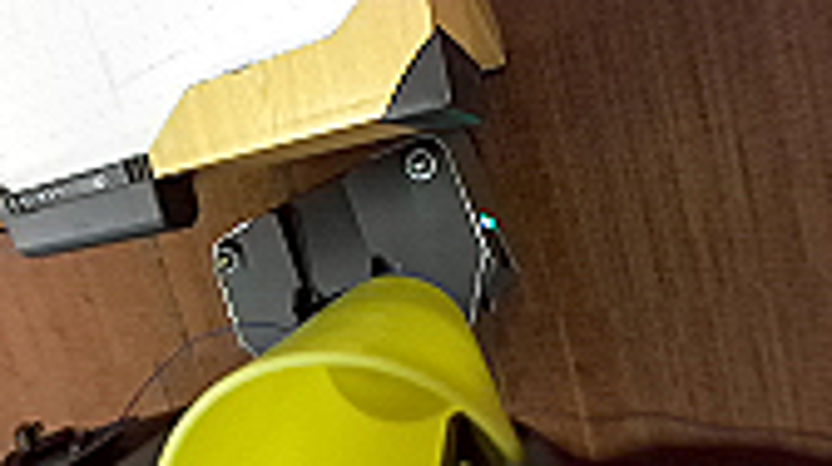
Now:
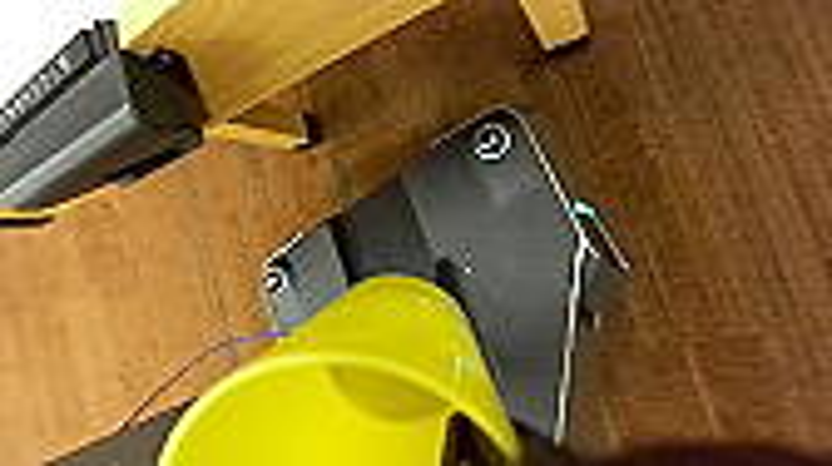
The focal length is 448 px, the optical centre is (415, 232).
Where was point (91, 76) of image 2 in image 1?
[127, 187]
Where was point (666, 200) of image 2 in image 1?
[554, 205]
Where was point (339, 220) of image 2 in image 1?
[284, 209]
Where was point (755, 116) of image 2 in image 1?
[623, 145]
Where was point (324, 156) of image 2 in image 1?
hidden
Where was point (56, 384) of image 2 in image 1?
out of view
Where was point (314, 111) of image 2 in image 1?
hidden
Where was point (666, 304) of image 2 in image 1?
[547, 284]
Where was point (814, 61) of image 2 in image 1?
[667, 109]
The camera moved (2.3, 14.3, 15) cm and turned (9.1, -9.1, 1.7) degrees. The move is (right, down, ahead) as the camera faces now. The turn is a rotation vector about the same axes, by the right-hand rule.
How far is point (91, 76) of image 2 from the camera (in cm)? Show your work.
Match in image 1: (127, 187)
Lens distortion: small
Corrected for the turn = (127, 187) rotated by (-9.1, 9.1, -1.7) degrees = (219, 266)
Parallax in y = 266 - 76 = 190 px
Pixels from centre = 266 - 232 = 34 px
Depth = (focal length * move down - pixels from centre * move ahead) / parallax = (448 * 14.3 - 34 * 15) / 190 = (6406.4 - 510) / 190 = 5896.4 / 190 = 31.0 cm
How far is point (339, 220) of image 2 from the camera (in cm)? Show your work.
Match in image 1: (284, 209)
Lens distortion: small
Corrected for the turn = (284, 209) rotated by (-9.1, 9.1, -1.7) degrees = (359, 283)
Parallax in y = 283 - 220 = 63 px
Pixels from centre = 283 - 232 = 51 px
Depth = (focal length * move down - pixels from centre * move ahead) / parallax = (448 * 14.3 - 51 * 15) / 63 = (6406.4 - 765) / 63 = 5641.4 / 63 = 89.5 cm
